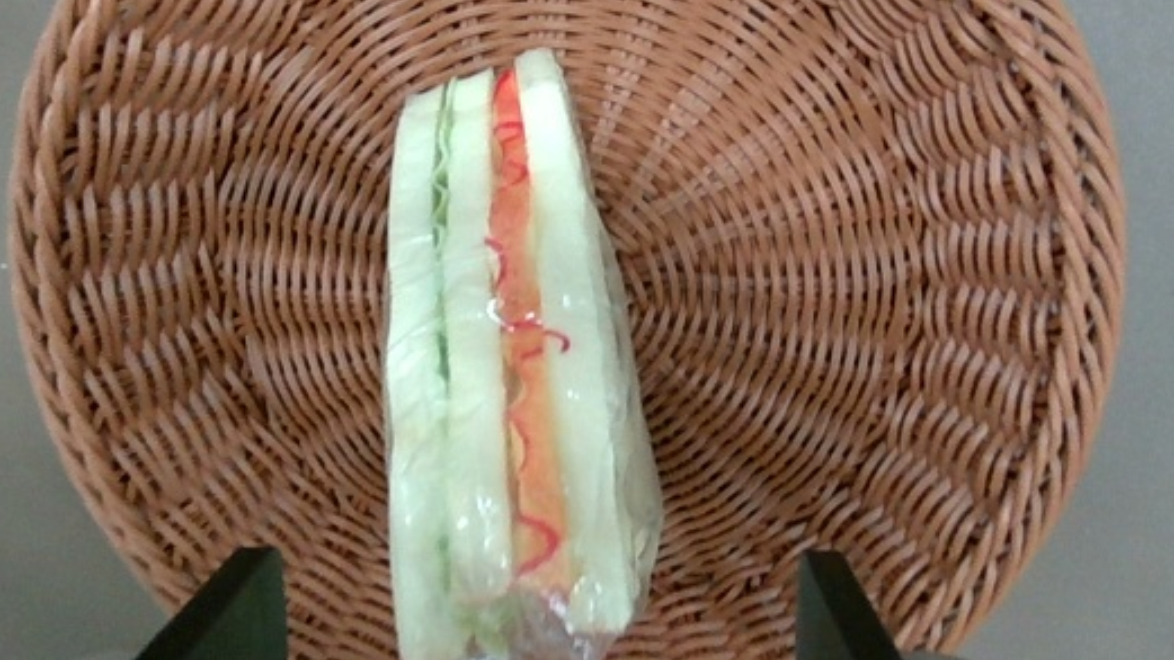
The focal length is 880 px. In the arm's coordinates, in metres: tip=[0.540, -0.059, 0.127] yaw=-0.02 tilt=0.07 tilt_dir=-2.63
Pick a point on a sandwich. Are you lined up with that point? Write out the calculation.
Sandwich: pixel (505, 408)
Spot straight below the gripper: (552, 542)
Gap right in the picture: about -0.011 m
Gap up in the picture: about 0.022 m
Picture right, in the arm's axes = (cos(yaw), sin(yaw)) = (cos(-0.02), sin(-0.02)) = (1.000, -0.020)
Picture up, in the arm's axes = (-sin(yaw), cos(yaw)) = (0.020, 1.000)
Move = gap right * picture right + gap up * picture up = -0.011 * (1.000, -0.020) + 0.022 * (0.020, 1.000) = (-0.011, 0.022) m
Target = tip + move = (0.540, -0.059) + (-0.011, 0.022) = (0.529, -0.037) m
Length of the move = sqrt((-0.011)^2 + 0.022^2) = 0.025 m
Lined up (within 0.02 m)? 0.025 >= 0.02, so no
